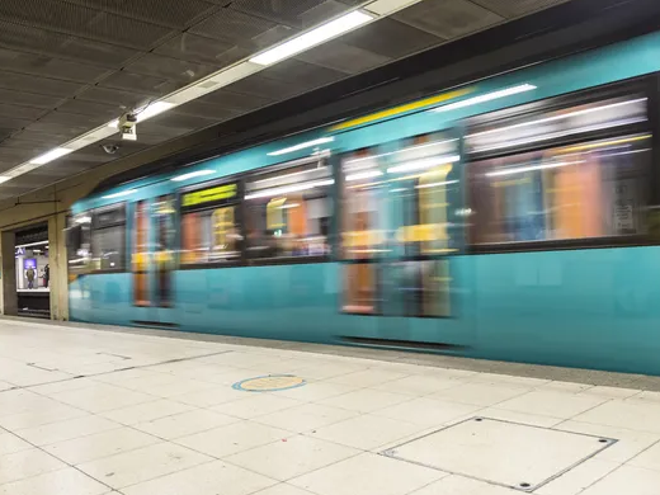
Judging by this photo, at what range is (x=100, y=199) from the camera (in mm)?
11965

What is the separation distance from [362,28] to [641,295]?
396cm

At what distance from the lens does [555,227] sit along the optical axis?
479cm

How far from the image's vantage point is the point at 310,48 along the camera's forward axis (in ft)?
22.1

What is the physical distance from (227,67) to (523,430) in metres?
5.33

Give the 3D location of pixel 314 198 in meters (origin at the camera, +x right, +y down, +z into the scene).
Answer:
(-0.19, -0.58, 7.05)

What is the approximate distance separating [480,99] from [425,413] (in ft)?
9.33

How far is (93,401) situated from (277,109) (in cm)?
686

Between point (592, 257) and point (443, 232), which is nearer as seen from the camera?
point (592, 257)

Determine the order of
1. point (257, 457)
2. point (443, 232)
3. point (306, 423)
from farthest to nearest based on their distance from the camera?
point (443, 232)
point (306, 423)
point (257, 457)

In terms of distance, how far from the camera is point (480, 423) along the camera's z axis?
3.81m

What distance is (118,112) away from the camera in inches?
355

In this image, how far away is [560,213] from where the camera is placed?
4.75 meters

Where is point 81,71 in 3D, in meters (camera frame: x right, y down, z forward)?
(-2.95, -2.09, 7.16)

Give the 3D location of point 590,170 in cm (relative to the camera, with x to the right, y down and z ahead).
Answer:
(204, -60, 459)

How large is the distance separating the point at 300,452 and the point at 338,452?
0.74 ft

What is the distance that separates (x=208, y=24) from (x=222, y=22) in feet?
0.53

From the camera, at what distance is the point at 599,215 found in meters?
4.53

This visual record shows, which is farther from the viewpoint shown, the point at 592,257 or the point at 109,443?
the point at 592,257

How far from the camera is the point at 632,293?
4343 millimetres

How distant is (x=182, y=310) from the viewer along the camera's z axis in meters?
9.36

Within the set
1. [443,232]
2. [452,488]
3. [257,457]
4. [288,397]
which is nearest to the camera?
[452,488]

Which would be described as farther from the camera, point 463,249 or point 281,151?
point 281,151
